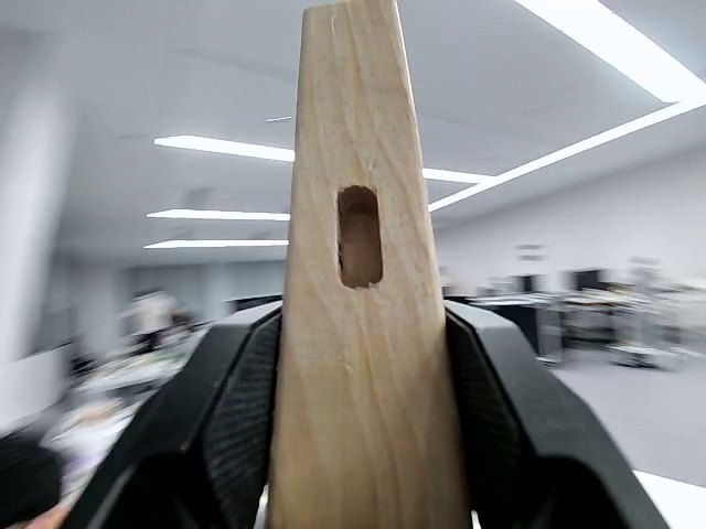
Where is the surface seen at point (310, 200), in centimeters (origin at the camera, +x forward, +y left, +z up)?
(8.8, 1.3, 2.4)

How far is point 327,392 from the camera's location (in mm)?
71

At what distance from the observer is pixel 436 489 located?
6.5cm

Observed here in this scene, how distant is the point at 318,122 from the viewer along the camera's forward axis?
3.84 inches

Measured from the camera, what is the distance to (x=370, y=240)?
0.294 ft

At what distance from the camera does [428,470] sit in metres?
0.07

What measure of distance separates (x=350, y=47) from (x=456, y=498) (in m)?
0.13

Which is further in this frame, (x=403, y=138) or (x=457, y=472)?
(x=403, y=138)

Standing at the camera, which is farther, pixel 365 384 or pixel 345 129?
pixel 345 129

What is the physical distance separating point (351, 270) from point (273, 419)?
0.04m

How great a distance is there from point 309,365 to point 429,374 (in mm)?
26

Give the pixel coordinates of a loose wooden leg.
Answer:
[360,332]

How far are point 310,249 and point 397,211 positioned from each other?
2.5 cm

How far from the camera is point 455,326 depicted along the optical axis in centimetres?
7.3

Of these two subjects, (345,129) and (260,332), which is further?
(345,129)

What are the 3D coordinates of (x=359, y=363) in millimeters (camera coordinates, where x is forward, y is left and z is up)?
(73, 0, -16)

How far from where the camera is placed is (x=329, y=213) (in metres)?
0.09

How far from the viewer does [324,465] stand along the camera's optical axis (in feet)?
0.22
